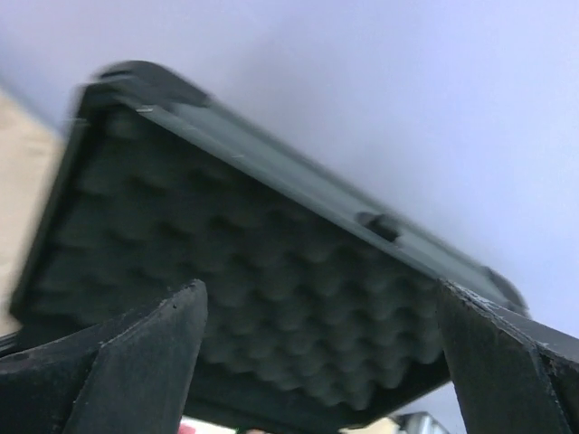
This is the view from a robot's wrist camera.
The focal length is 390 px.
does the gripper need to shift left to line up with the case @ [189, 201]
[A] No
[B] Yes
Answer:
B
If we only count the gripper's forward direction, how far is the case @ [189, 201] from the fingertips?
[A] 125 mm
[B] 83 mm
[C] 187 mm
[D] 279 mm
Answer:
B
